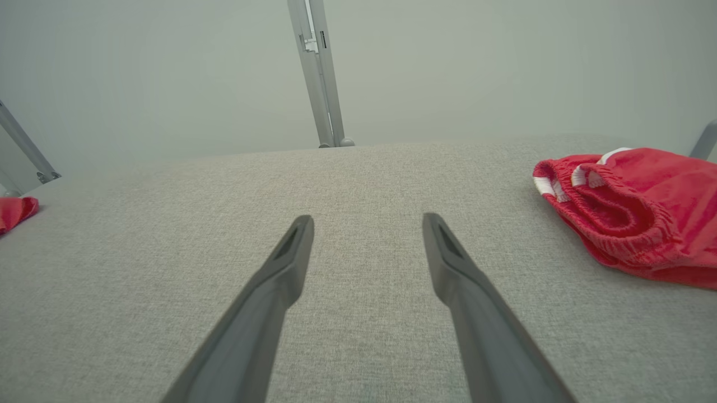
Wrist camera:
The scene depth at point (334, 292) is 205 mm.
A string stretched from point (416, 37) to the striped garment near (648, 212) would measure 577 mm.
Measured from the camera, point (652, 174) is 221 mm away.
The range from the camera to point (267, 353) is 67 mm.
